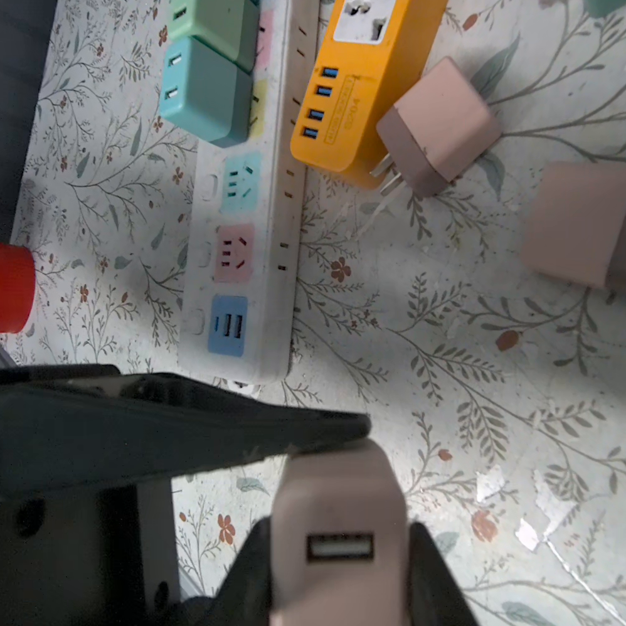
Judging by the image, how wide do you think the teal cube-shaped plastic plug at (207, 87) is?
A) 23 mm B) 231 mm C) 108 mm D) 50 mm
D

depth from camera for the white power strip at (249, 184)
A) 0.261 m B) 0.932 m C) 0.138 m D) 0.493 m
A

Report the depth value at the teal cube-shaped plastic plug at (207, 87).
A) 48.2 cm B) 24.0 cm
B

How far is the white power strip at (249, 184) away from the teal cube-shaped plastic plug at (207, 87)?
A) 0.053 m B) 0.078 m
A

